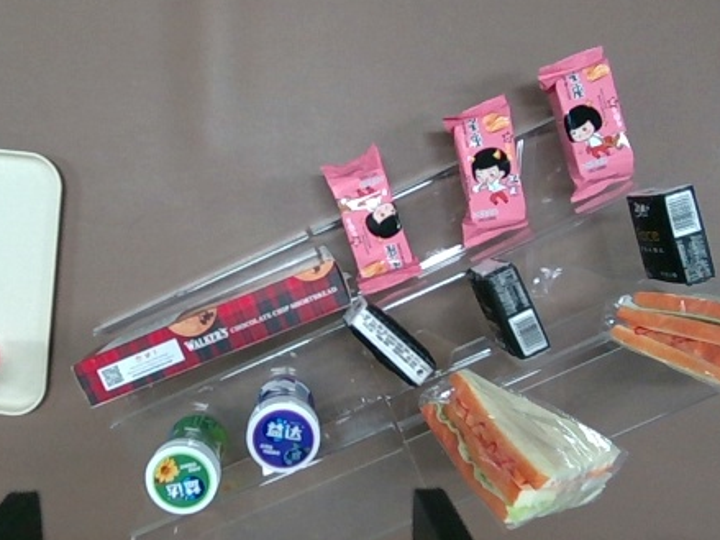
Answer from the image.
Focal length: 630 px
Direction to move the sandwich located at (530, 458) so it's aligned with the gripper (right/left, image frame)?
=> left
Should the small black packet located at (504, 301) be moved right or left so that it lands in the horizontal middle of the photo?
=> left
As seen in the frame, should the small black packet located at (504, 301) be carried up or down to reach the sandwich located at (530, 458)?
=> down
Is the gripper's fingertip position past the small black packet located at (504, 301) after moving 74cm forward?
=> yes
